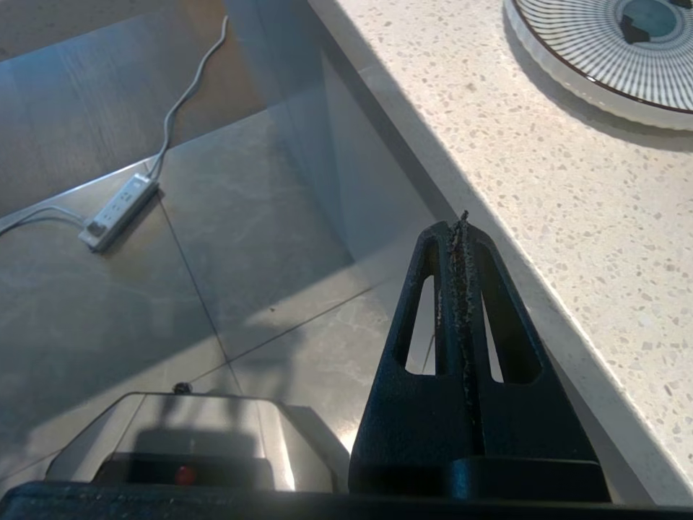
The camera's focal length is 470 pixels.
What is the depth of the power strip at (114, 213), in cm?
103.3
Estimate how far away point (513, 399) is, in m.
0.080
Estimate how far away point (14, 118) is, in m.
1.181
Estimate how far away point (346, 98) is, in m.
0.446
